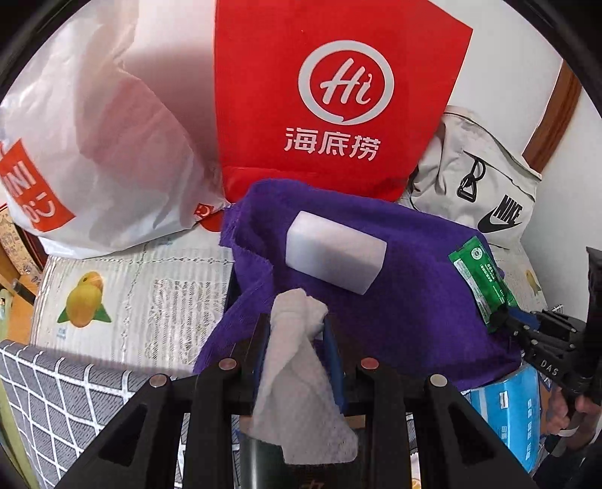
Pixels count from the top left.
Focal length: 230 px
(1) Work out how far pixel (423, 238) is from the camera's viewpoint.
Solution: 270 millimetres
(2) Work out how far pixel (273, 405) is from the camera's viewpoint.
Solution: 69 millimetres
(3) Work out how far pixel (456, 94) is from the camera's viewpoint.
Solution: 245 millimetres
